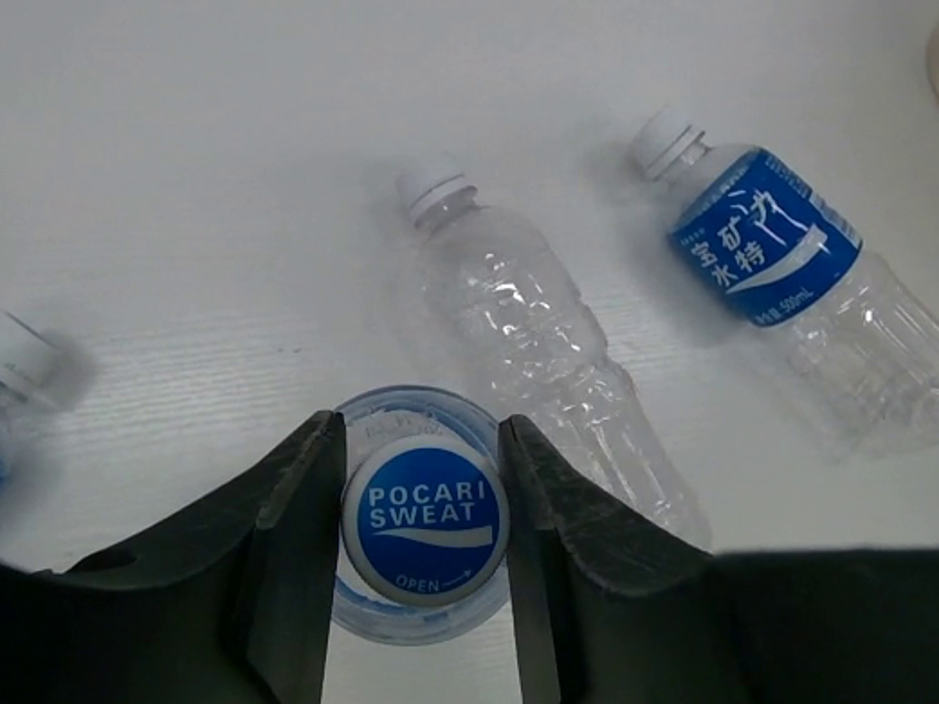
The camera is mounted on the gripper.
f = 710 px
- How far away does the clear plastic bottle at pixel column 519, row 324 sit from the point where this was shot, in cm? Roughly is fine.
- Approx. 34 centimetres
